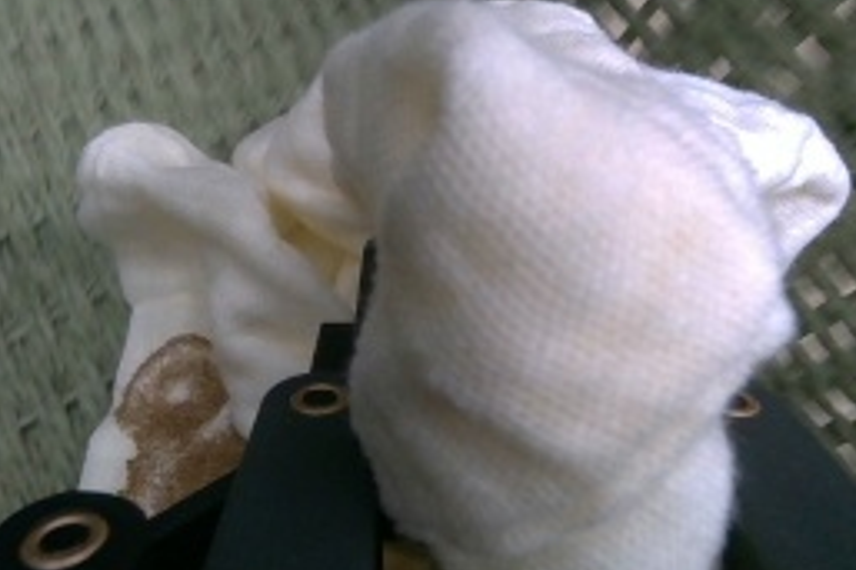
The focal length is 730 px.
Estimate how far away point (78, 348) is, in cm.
18.5
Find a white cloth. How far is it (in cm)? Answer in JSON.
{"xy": [591, 198], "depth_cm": 4.9}
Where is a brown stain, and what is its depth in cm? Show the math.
Pixel: (174, 418)
Opposite edges: (130, 437), (225, 406)
Apparent span = √((225 - 130)² + (437 - 406)²) = 100 px
Physical span ≈ 2.0 cm
Depth = focal length · physical span / apparent span = 730 · 2.0 / 100 = 14.6 cm
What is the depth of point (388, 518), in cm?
6.5
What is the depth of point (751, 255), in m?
0.050
